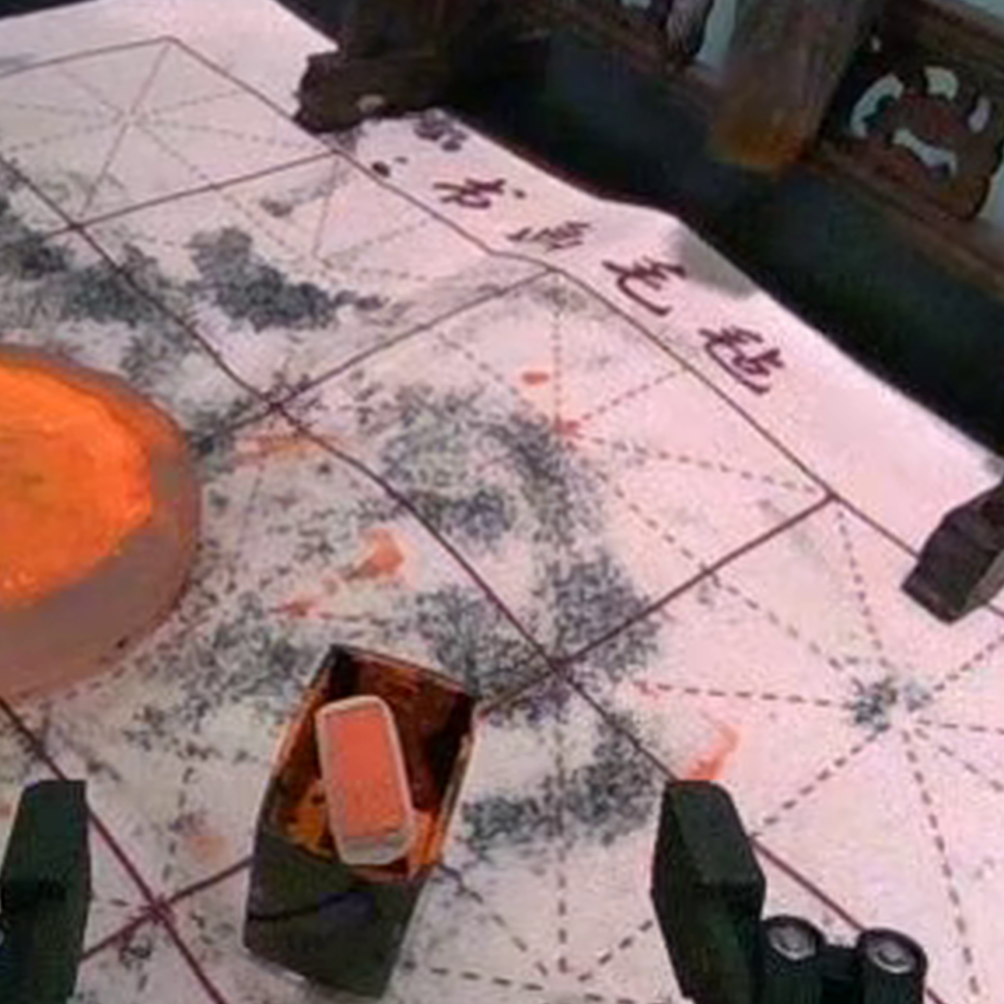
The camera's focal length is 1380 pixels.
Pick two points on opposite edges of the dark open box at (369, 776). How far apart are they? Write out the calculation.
True size ≈ 5.6 cm
Opposite edges: (302, 978), (407, 663)
Size in pixels = √((407 − 302)² + (978 − 663)²) = 332 px
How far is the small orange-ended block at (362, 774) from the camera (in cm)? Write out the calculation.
True size ≈ 2.2 cm
Opposite edges: (348, 702), (381, 866)
Size in pixels = √((381 − 348)² + (866 − 702)²) = 167 px
Depth = focal length × true size / size in pixels = 1380 × 2.2 / 167 = 18.2 cm
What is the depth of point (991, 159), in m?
0.32
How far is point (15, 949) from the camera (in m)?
0.14
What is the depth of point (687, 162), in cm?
46.0
